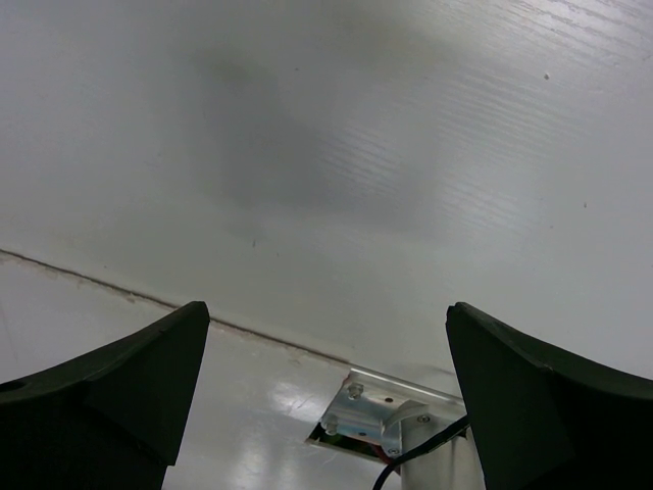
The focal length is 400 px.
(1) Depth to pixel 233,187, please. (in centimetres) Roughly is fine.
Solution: Pixel 233,187 sits about 24 centimetres away.
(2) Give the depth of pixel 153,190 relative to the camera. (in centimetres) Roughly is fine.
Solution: About 25 centimetres from the camera.
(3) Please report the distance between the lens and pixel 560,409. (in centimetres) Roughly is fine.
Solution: About 8 centimetres from the camera.
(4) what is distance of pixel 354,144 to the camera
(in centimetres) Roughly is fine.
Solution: About 22 centimetres from the camera.
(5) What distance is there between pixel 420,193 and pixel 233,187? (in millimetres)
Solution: About 110 millimetres apart.
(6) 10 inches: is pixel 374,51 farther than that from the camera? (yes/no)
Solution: No.
